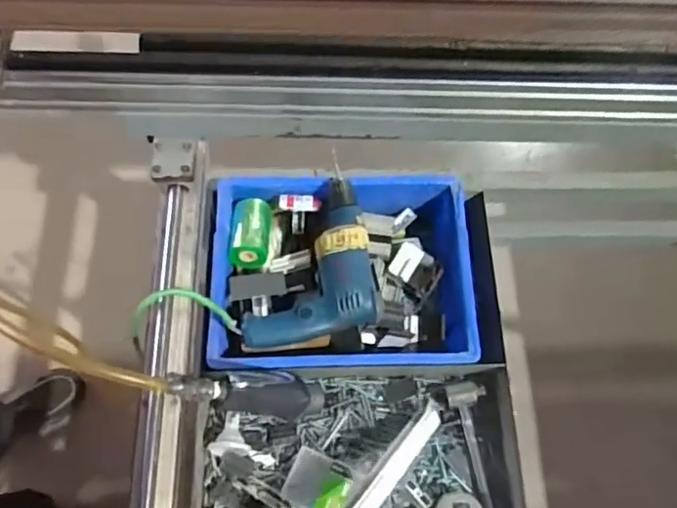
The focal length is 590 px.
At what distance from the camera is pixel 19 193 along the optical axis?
145.4 cm

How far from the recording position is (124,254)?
1372 millimetres

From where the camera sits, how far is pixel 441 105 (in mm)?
658

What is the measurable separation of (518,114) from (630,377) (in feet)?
3.095

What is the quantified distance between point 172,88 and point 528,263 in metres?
1.030

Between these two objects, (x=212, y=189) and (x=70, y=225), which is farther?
(x=70, y=225)

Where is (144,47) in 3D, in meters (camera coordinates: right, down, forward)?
(-0.204, -0.217, 0.617)

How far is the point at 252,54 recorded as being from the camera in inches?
24.66

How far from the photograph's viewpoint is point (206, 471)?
768mm

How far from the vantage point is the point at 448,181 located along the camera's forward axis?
2.786ft

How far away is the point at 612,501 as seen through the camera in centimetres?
128.8

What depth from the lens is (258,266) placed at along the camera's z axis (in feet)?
2.684

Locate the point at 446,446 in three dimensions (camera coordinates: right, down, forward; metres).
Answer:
(0.147, 0.262, 0.799)

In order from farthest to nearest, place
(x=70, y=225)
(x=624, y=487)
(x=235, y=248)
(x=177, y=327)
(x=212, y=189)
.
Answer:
(x=70, y=225), (x=624, y=487), (x=212, y=189), (x=235, y=248), (x=177, y=327)

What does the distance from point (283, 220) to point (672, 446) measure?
104.9 cm

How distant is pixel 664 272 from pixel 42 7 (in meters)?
1.366

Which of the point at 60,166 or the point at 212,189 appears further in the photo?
the point at 60,166

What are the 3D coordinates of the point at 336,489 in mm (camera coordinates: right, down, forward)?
(-2, 302, 753)

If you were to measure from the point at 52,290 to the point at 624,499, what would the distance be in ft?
4.483

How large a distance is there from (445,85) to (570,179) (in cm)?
36.3

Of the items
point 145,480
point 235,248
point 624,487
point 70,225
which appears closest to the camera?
point 145,480

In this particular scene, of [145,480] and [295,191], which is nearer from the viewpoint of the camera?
[145,480]

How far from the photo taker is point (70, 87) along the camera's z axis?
62.2 cm
